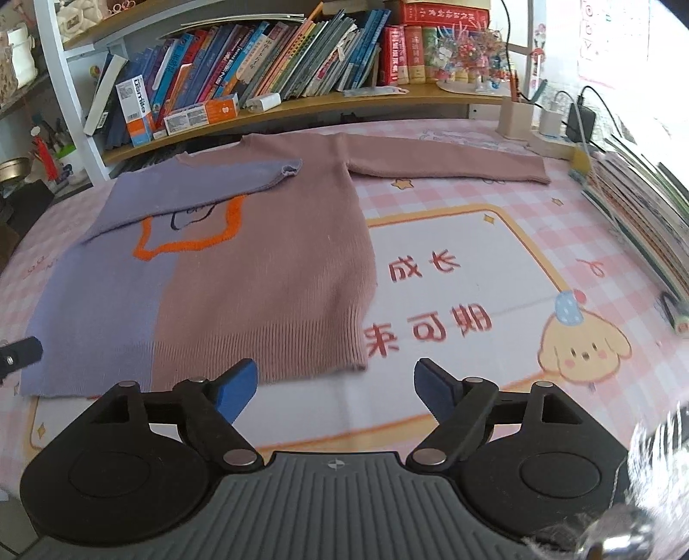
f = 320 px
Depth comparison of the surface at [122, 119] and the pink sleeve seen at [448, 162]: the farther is the surface at [122, 119].
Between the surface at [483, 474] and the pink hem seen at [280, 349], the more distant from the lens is the pink hem seen at [280, 349].
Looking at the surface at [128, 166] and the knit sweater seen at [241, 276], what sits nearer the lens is the knit sweater seen at [241, 276].
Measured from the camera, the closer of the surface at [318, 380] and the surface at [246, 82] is the surface at [318, 380].
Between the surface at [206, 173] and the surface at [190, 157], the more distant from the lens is the surface at [190, 157].
